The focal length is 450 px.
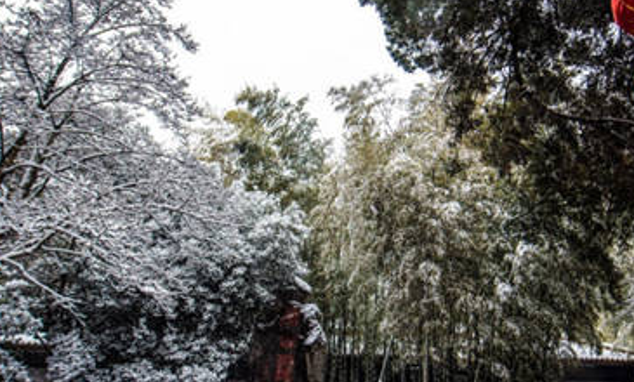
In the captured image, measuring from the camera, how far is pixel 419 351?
8.87 m

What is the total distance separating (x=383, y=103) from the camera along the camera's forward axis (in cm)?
904

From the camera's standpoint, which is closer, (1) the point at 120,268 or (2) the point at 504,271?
(1) the point at 120,268

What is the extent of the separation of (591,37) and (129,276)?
6.64 metres

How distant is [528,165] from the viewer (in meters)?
5.46

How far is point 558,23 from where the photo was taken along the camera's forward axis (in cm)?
511

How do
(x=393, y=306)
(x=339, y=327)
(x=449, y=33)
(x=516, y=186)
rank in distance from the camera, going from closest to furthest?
(x=449, y=33), (x=516, y=186), (x=393, y=306), (x=339, y=327)

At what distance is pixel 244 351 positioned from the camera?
32.1 ft

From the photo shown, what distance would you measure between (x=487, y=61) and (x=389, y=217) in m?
3.71

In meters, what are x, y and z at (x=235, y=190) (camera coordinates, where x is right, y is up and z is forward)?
(-1.74, 0.02, 10.72)

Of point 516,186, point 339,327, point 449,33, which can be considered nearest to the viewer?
point 449,33

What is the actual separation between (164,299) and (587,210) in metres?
6.23

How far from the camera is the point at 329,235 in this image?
33.8 ft

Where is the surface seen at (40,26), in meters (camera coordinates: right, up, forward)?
(-3.38, 2.07, 6.36)

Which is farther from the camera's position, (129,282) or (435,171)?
(435,171)

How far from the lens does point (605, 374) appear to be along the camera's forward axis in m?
11.6

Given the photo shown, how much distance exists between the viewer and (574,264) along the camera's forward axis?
6546mm

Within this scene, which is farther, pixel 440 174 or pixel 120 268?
pixel 440 174

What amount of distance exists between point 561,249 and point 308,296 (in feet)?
20.2

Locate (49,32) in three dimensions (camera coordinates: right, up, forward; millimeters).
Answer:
(-3317, 2030, 6428)

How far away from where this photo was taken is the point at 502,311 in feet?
25.2

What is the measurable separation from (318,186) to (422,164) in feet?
13.8

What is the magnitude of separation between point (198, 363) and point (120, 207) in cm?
408
